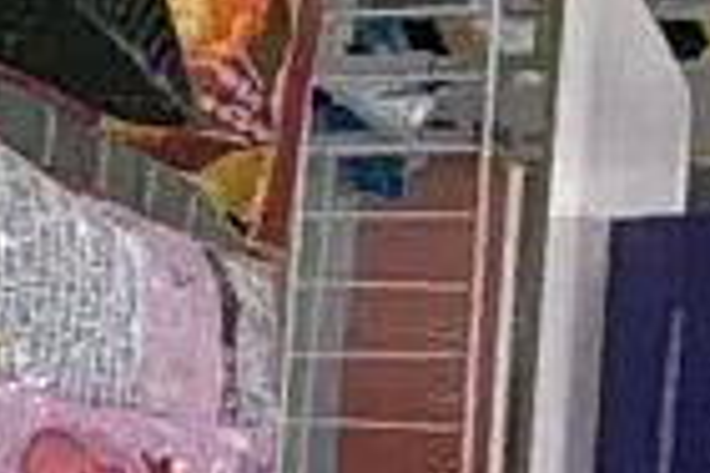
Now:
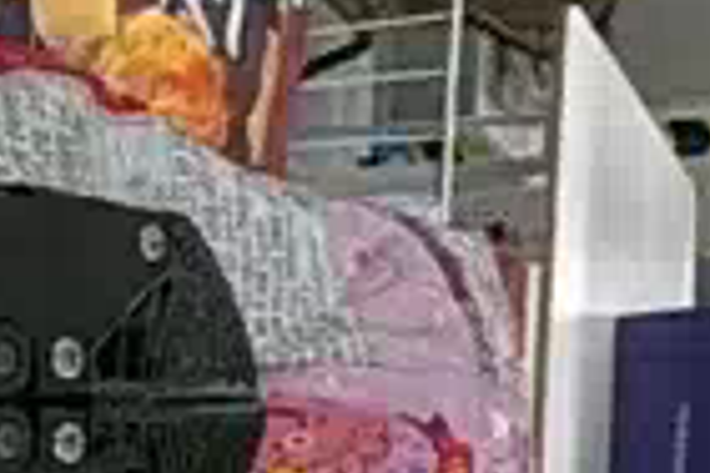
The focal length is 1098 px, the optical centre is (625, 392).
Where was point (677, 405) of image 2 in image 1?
[671, 309]
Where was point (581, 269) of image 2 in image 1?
[580, 167]
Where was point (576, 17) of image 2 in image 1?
out of view
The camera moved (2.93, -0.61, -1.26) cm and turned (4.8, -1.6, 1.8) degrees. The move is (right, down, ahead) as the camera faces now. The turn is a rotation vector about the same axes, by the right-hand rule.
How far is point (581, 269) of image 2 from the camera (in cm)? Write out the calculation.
Match in image 1: (580, 167)
Lens distortion: small
Corrected for the turn = (580, 167) rotated by (-4.8, 1.6, -1.8) degrees = (606, 263)
Disparity in x = 606 − 581 = 25 px
Pixels from centre = 606 − 625 = -19 px
Depth = (focal length × move right − pixels from centre × move ahead) / disparity = (1098 × 2.93 − (-19) × (-1.26)) / 25 = (3217.14 − 23.94) / 25 = 3193.2 / 25 = 127.7 cm
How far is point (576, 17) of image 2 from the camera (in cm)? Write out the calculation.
Match in image 1: out of view, so can't triangulate
Depth by eye ≈ 129.8 cm
